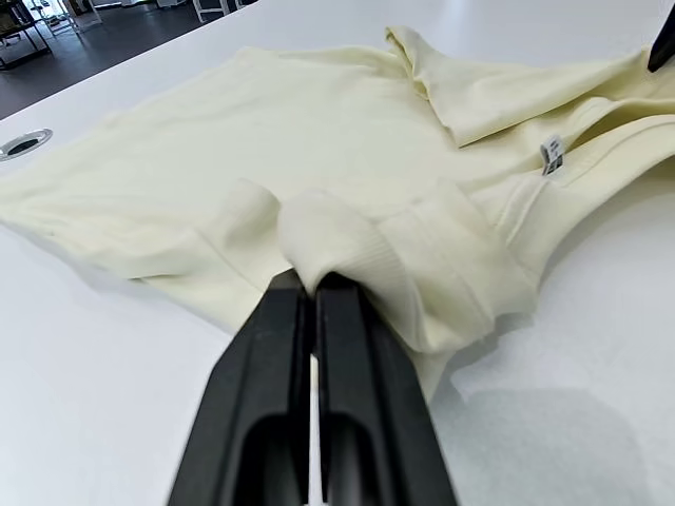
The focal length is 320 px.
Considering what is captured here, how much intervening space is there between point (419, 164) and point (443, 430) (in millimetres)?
159

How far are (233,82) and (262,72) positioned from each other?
35mm

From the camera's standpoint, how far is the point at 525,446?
0.10 m

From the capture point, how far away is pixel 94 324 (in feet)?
0.53

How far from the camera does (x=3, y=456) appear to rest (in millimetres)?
123

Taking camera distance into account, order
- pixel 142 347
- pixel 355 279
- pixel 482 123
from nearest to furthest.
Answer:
pixel 355 279
pixel 142 347
pixel 482 123

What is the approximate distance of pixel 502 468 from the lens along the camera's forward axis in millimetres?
99

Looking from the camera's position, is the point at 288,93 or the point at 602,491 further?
the point at 288,93

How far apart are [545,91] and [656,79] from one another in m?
0.08

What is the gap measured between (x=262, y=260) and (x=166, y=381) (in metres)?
0.07

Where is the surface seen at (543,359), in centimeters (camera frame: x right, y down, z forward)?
(7.6, 3.5, 11.8)

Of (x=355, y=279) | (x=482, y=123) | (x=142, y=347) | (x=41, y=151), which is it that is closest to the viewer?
(x=355, y=279)

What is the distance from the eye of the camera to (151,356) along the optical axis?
0.14m

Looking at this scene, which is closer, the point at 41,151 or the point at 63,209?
the point at 63,209

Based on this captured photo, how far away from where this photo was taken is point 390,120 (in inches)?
10.04

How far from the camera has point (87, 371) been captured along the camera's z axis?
144 mm

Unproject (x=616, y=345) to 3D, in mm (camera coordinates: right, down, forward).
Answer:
(105, 30, 120)

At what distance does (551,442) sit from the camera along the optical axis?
10.2 cm

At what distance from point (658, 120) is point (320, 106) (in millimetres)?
232

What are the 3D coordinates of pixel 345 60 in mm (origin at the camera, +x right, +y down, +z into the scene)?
(8, -219, 341)

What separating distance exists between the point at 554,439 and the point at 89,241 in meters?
0.25

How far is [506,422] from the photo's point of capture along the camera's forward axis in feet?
0.35

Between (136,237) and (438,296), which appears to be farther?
(136,237)
